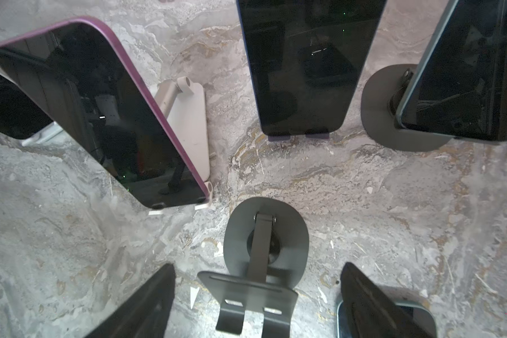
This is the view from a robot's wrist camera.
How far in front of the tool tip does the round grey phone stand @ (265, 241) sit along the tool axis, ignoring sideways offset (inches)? 2.3 in.
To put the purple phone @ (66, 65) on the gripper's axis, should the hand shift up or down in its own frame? Go up.
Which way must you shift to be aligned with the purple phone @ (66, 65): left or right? Pretty sure it's left.
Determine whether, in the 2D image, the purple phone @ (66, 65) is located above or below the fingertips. The purple phone @ (66, 65) appears above the fingertips in the 2D image.
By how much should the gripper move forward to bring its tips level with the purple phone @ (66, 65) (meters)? Looks like 0.056 m.
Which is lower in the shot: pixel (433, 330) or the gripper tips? Pixel (433, 330) is lower in the shot.
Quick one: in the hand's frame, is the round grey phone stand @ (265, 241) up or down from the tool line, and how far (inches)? Go 1.6 in down.
